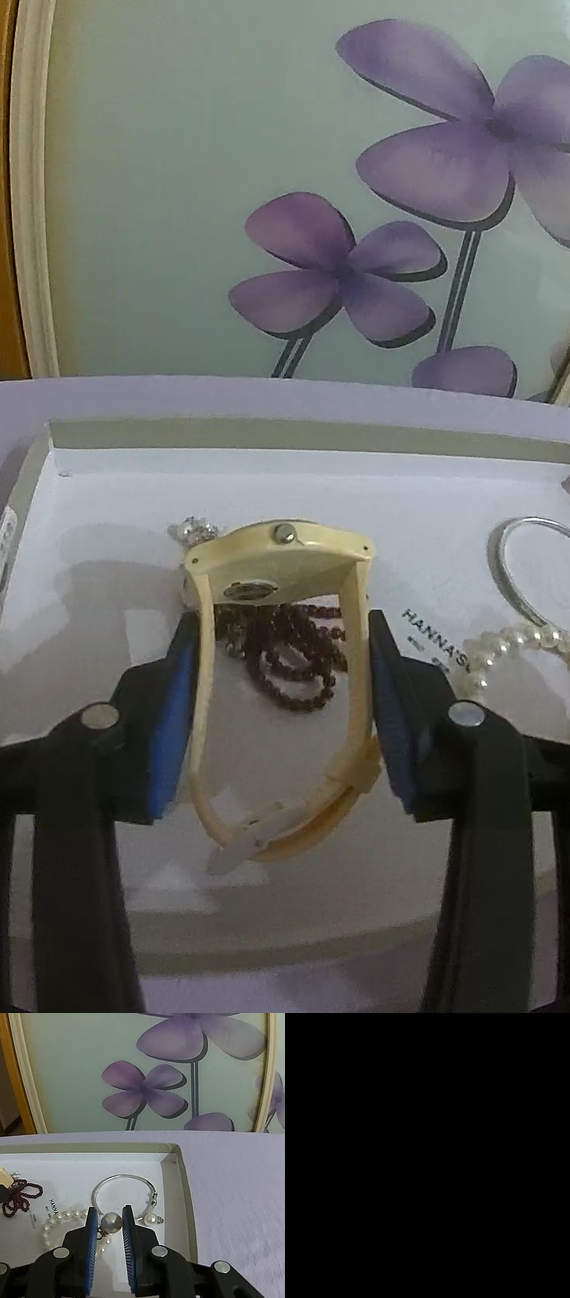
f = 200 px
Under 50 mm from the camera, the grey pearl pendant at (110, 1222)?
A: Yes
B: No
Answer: B
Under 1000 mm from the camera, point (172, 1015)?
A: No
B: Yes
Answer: B
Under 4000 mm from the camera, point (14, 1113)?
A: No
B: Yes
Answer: B
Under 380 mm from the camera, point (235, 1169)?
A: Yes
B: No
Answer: A
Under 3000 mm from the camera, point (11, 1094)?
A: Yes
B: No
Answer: A
